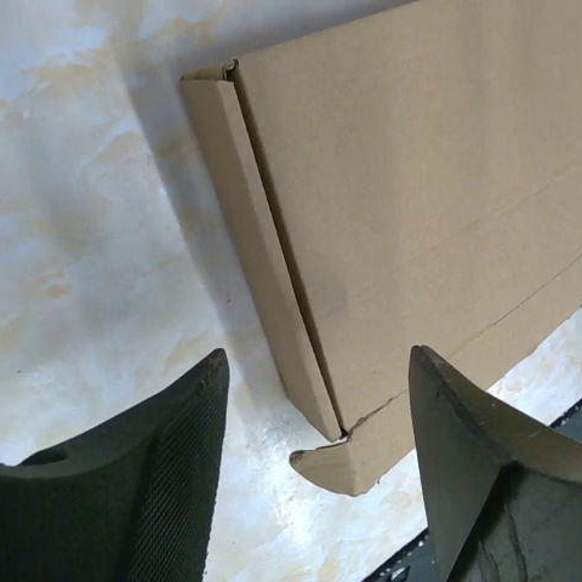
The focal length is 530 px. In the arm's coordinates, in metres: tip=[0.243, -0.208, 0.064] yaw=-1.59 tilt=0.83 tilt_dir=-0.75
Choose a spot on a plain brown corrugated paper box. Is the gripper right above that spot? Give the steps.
Plain brown corrugated paper box: pixel (409, 133)
Going straight down, the gripper lands at: (237, 311)
Offset right in the picture ≈ 0.047 m
Offset up in the picture ≈ 0.062 m
Picture right, in the arm's axes = (cos(yaw), sin(yaw)) = (cos(-1.59), sin(-1.59)) = (-0.019, -1.000)
Picture up, in the arm's axes = (-sin(yaw), cos(yaw)) = (1.000, -0.019)
Move = offset right * picture right + offset up * picture up = 0.047 * (-0.019, -1.000) + 0.062 * (1.000, -0.019) = (0.061, -0.048) m
Goal = tip + move = (0.243, -0.208) + (0.061, -0.048) = (0.304, -0.256) m
Length of the move = sqrt(0.061^2 + (-0.048)^2) = 0.078 m
Lined up (within 0.02 m)? 0.078 >= 0.02, so no
